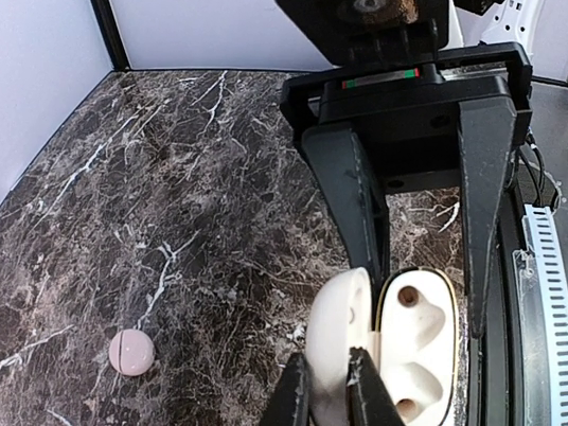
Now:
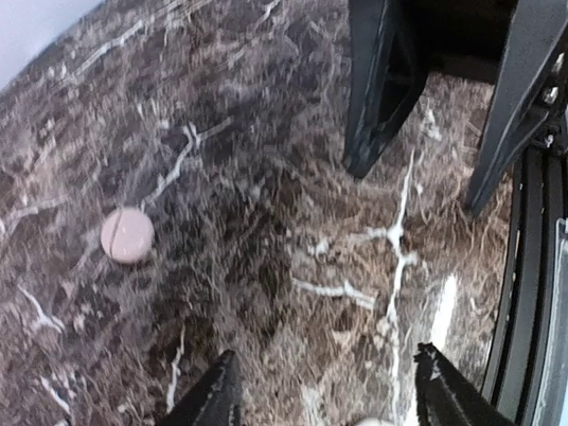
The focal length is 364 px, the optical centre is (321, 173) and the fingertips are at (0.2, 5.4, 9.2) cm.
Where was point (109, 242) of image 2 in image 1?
[117, 360]
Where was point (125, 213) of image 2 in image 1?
[125, 333]
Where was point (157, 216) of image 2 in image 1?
[153, 331]
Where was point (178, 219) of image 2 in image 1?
[171, 331]
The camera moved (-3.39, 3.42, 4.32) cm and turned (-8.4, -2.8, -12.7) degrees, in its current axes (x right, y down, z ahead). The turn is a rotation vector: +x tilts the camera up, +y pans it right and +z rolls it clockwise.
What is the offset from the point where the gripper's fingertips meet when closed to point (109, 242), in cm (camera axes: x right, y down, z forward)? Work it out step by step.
In image 1: (117, 360)
Lens distortion: too large to triangulate
Depth by eye ~ 27.1 cm
Right of the camera ~ -18.1 cm
Down from the camera ~ 5.9 cm
Offset = (right, down, depth) - fingertips = (-18.1, 5.9, 27.1) - (0.2, 5.4, 9.2) = (-18.3, 0.5, 17.9) cm
Would the fingertips close on that exact spot? no
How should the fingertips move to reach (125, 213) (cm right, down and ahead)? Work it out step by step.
In image 1: (125, 333)
Lens distortion: too large to triangulate
Depth by eye ~ 28.7 cm
Right of the camera ~ -17.3 cm
Down from the camera ~ 3.5 cm
Offset = (right, down, depth) - fingertips = (-17.3, 3.5, 28.7) - (0.2, 5.4, 9.2) = (-17.5, -1.9, 19.5) cm
Would the fingertips close on that exact spot? no
